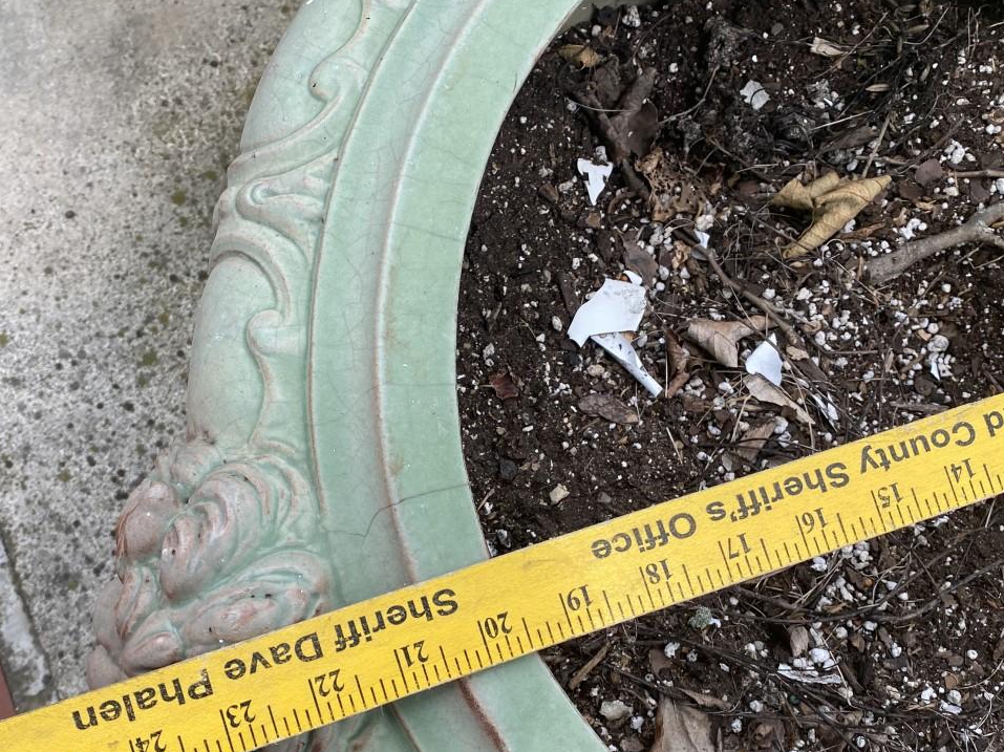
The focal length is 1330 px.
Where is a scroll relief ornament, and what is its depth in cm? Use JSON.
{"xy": [218, 597], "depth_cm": 36.4}
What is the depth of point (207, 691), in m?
0.377
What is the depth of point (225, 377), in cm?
38.3
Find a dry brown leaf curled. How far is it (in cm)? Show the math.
Pixel: (826, 207)
Opposite edges: (781, 252), (888, 176)
Apparent size = √((888 − 781)² + (252 − 176)²) = 131 px
Real size ≈ 4.8 cm
Distance from the camera = focal length × real size ÷ apparent size = 1330 × 4.8 ÷ 131 = 48.7 cm
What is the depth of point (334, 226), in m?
0.388
